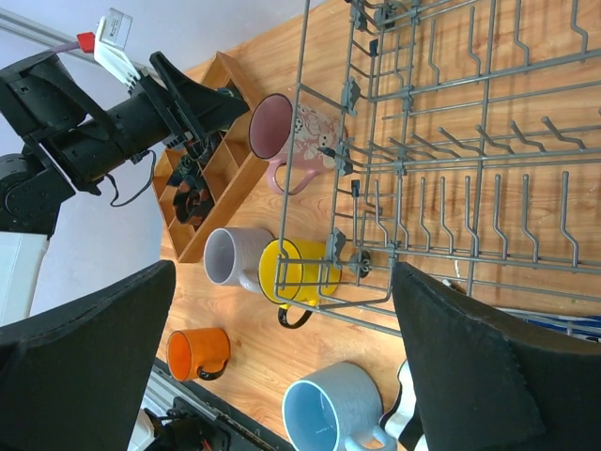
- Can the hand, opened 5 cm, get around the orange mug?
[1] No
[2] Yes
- 1
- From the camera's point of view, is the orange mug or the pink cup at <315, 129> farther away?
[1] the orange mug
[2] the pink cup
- 1
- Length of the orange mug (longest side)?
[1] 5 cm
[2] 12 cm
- 2
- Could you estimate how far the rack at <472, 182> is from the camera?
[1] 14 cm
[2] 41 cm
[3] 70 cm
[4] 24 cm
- 2
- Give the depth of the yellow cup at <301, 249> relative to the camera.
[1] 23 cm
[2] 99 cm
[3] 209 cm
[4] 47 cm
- 4
